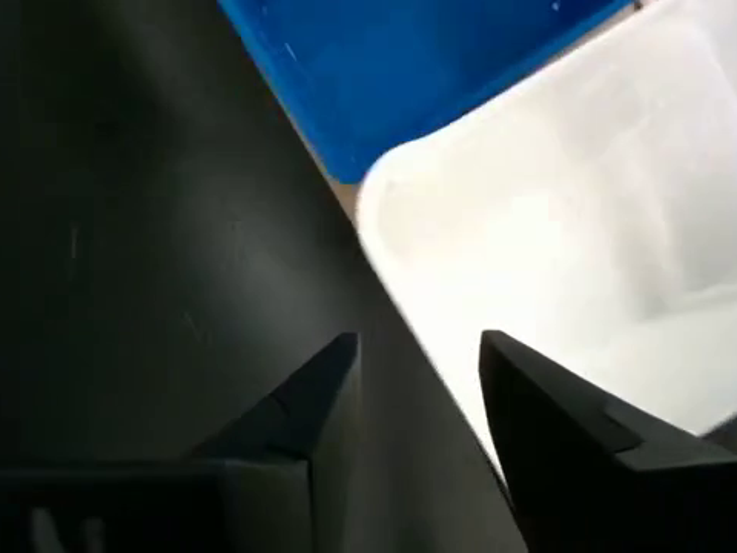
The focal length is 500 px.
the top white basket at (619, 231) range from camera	23.3cm.
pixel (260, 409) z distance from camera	7.2cm.
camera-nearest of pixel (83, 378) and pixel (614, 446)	Pixel (614, 446).
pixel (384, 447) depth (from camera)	34.7cm.
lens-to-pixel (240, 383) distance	34.1cm.
